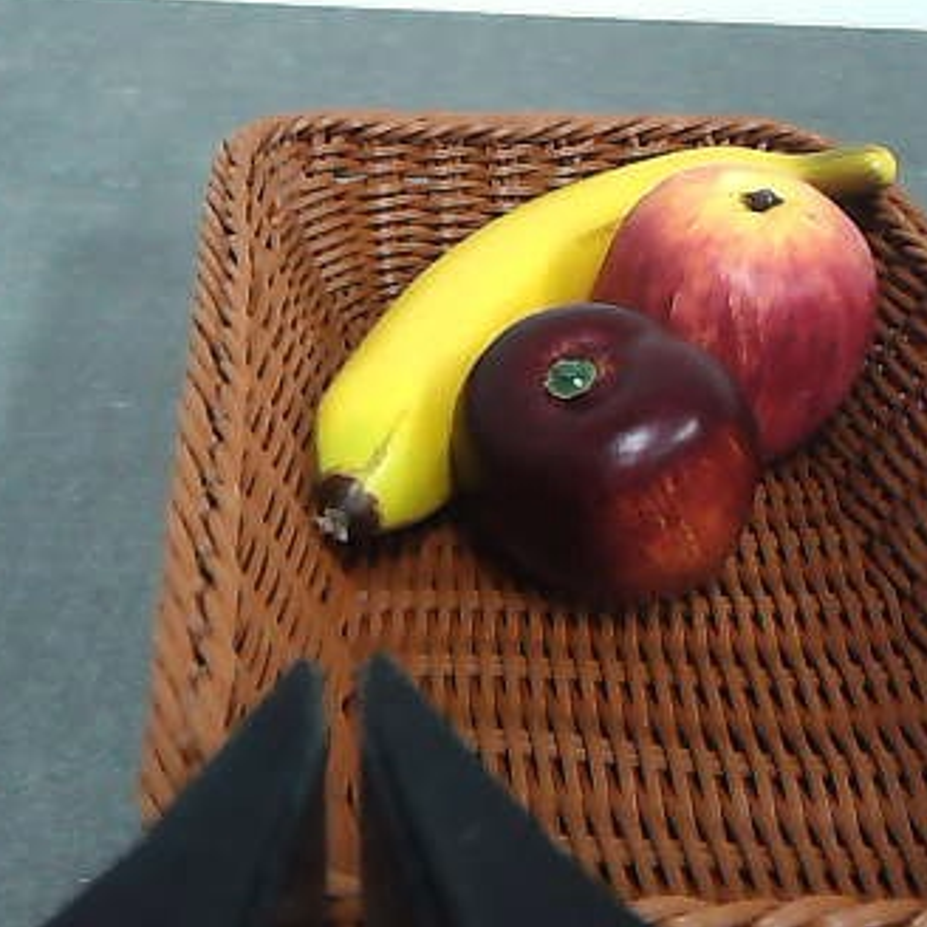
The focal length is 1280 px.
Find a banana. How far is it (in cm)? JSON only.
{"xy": [450, 334], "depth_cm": 30.9}
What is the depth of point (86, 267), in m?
0.440
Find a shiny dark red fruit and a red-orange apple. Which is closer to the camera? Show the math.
Shiny dark red fruit: pixel (606, 450), depth ≈ 25.3 cm
Red-orange apple: pixel (747, 289), depth ≈ 30.4 cm
Depths: 25.3 < 30.4
Answer: shiny dark red fruit
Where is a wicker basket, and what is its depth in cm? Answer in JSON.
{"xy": [269, 561], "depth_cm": 24.4}
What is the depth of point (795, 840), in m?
0.241
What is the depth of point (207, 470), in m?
0.245
